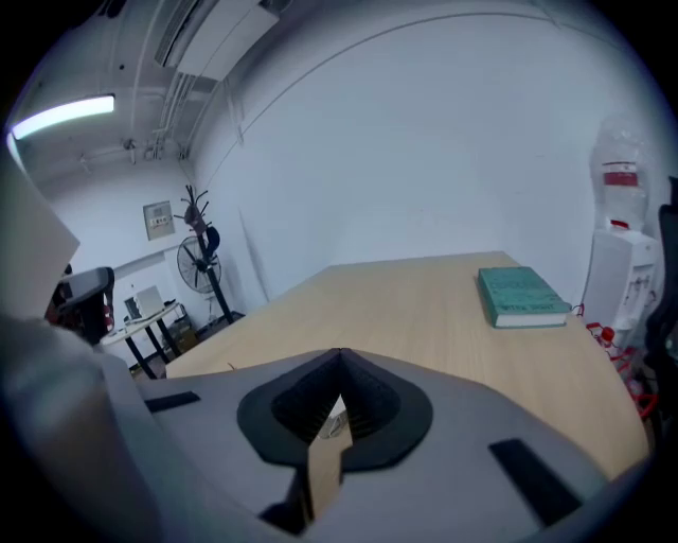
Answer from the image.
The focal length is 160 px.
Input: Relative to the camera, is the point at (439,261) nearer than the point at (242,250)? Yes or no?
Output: yes
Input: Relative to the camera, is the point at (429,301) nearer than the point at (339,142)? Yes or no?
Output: yes
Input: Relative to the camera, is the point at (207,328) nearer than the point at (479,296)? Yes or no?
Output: no
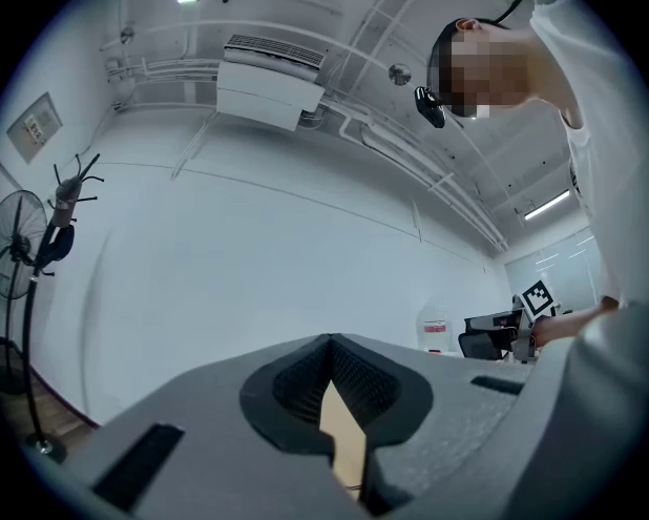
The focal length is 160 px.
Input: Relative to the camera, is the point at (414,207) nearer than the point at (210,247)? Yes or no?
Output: no
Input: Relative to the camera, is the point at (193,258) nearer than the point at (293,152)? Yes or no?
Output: yes
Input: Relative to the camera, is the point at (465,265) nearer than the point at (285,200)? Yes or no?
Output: no
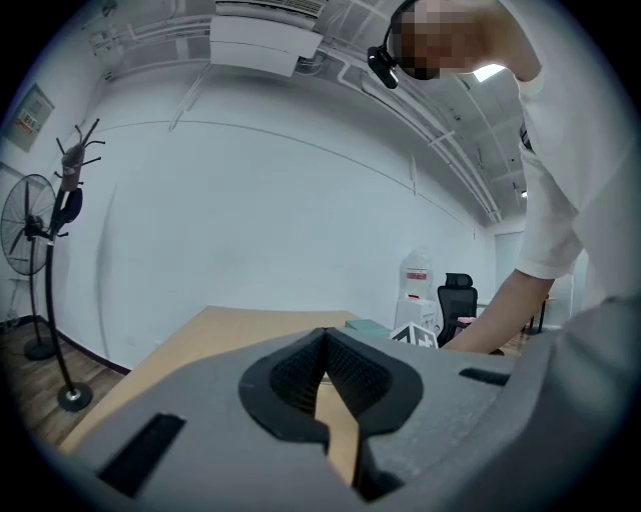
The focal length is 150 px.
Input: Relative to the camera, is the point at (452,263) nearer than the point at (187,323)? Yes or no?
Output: no
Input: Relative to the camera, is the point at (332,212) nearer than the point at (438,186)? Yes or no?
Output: yes
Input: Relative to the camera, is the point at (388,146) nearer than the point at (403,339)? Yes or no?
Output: no
